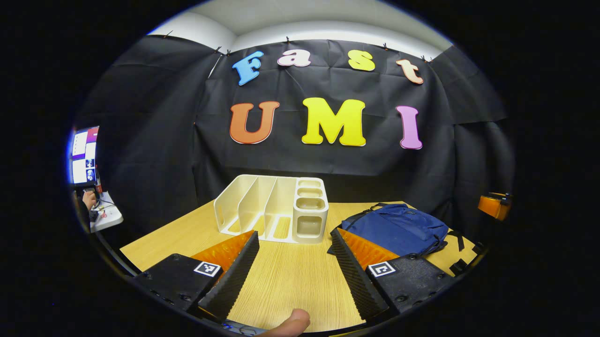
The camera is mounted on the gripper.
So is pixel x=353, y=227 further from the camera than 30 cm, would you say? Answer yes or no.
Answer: Yes
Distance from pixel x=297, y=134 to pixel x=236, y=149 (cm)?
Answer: 36.5 cm
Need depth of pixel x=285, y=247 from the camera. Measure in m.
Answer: 0.362 m
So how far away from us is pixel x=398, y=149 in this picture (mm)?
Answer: 675 mm
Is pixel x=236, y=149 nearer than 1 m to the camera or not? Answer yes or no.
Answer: Yes
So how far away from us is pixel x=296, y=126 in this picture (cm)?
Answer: 76.7 cm
